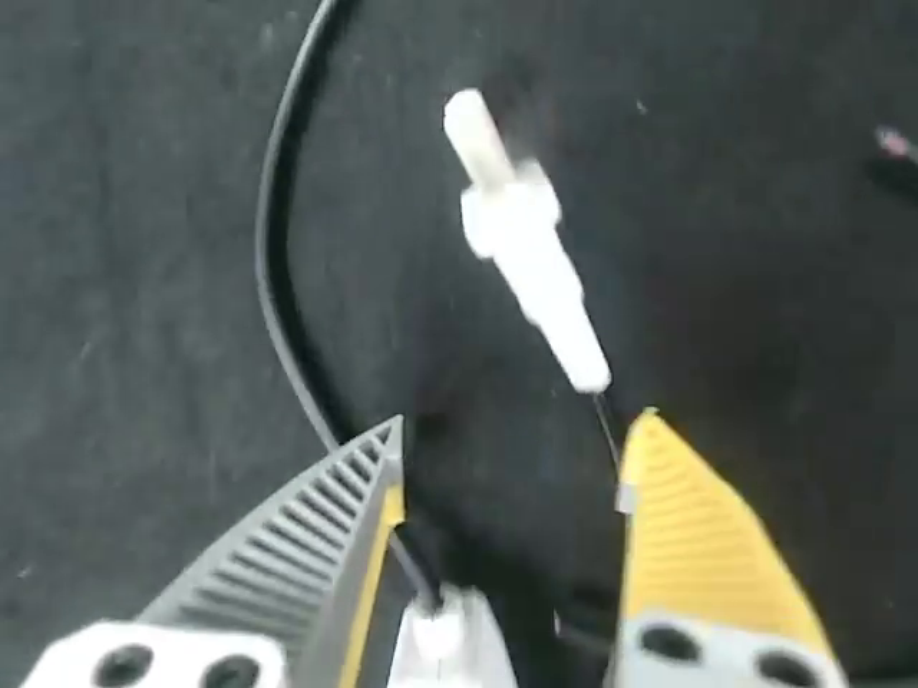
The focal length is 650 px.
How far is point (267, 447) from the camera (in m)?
0.123
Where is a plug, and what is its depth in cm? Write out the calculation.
Pixel: (524, 237)
Opposite edges: (472, 88), (552, 353)
Span in the image = sqrt((552 - 472)^2 + (353 - 88)^2) = 277 px
Physical span ≈ 4.7 cm
Depth = focal length * physical span / span in the image = 650 * 4.7 / 277 = 11.0 cm
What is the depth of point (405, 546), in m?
0.126
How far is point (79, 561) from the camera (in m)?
0.132
